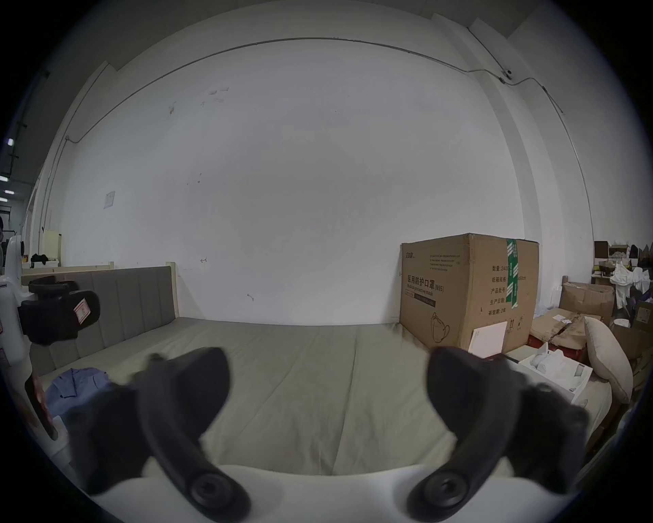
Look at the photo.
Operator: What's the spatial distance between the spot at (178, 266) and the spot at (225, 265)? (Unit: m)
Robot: 0.401 metres
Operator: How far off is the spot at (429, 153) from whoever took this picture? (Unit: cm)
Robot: 113.1 centimetres
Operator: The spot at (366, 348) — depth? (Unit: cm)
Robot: 79.7 centimetres
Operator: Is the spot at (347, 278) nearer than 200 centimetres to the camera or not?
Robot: yes
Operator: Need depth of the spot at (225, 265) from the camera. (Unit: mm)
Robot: 1102 millimetres
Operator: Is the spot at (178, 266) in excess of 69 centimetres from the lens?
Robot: yes
